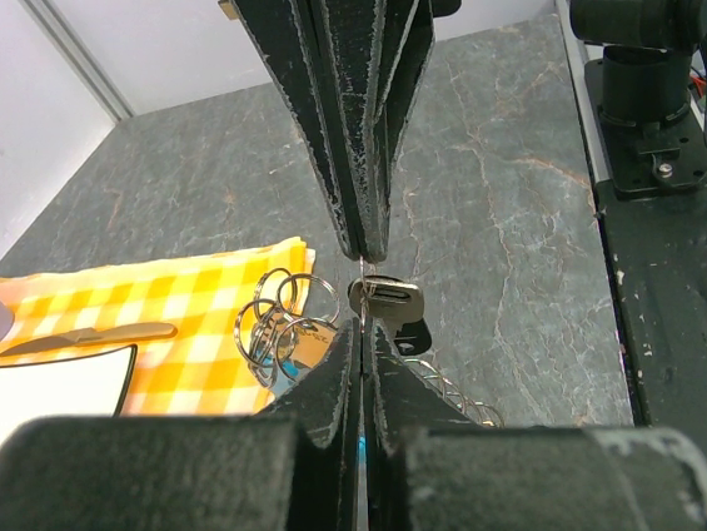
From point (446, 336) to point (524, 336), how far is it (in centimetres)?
5.2

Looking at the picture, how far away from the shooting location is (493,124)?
479 mm

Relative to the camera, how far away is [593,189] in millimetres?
385

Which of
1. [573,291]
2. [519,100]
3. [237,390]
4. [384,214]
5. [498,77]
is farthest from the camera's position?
[498,77]

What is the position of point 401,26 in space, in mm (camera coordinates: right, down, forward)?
(13, -67, 137)

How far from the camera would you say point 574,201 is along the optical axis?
1.241 feet

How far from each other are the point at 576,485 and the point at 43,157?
0.877 meters

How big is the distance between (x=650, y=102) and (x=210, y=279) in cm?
39.4

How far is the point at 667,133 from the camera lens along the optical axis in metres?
0.373

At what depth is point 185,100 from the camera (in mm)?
836

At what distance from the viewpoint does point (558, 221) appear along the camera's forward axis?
37.0 cm

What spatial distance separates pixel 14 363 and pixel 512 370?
18.00 inches

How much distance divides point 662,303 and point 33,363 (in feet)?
1.657

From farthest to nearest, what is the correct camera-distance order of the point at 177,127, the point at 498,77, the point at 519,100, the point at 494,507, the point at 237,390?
the point at 177,127
the point at 498,77
the point at 519,100
the point at 237,390
the point at 494,507

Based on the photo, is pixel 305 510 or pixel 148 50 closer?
pixel 305 510

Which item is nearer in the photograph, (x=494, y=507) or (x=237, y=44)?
(x=494, y=507)

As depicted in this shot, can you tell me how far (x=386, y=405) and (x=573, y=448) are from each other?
0.180ft

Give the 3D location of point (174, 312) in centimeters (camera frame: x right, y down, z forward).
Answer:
(-16.0, 4.2, 44.4)

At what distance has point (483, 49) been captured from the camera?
1.929 feet

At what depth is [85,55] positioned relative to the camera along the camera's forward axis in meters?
0.805

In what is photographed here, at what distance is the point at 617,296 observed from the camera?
312 mm

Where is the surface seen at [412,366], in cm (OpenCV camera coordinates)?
(4.0, 6.8, 32.9)

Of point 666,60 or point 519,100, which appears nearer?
point 666,60
